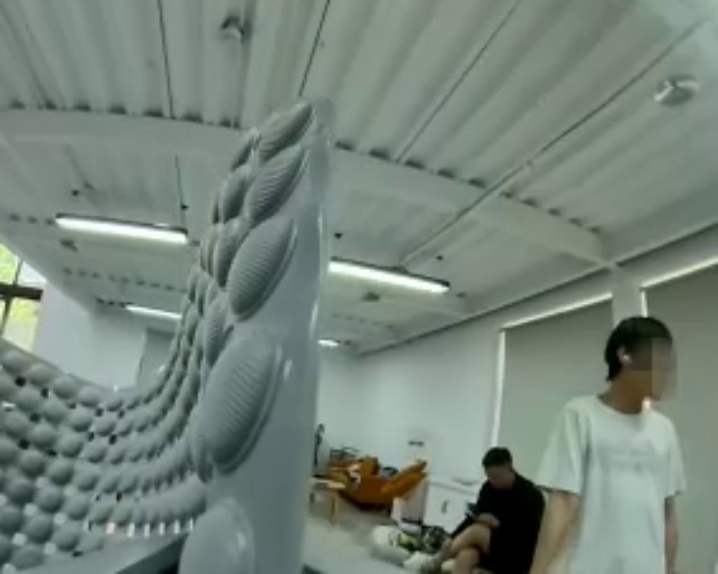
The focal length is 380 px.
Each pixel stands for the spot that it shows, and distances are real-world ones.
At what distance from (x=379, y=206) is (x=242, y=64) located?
5.209 ft

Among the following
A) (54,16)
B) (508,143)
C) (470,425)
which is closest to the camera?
(54,16)

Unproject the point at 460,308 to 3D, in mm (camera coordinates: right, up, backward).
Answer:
(1244, -249, -4909)

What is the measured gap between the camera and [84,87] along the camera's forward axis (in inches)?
68.93

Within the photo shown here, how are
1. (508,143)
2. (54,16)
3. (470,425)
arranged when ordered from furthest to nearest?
(470,425), (508,143), (54,16)

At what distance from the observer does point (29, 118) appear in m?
1.762

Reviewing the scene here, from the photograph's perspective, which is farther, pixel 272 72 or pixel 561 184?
pixel 561 184

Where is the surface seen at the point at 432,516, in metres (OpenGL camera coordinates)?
(0.931, -2.424, -3.889)

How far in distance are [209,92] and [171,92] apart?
226 millimetres

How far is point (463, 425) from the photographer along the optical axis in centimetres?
473.6

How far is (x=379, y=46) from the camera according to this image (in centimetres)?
175.6

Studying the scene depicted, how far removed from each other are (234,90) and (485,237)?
2.394 m

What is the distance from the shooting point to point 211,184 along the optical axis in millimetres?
2817

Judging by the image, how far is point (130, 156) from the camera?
7.873 feet

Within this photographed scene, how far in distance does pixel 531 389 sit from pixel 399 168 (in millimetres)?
2775

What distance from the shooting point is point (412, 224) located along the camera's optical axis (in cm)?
335.4

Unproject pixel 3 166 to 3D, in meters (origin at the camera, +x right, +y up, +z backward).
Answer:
(-2.752, 1.134, -2.209)

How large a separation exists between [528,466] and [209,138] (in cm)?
405.1

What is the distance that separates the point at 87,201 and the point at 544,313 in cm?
465.5

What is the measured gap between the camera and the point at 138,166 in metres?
2.524

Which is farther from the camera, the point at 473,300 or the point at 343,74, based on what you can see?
the point at 473,300

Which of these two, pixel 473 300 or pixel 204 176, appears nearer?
pixel 204 176

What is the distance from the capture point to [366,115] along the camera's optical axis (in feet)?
7.214
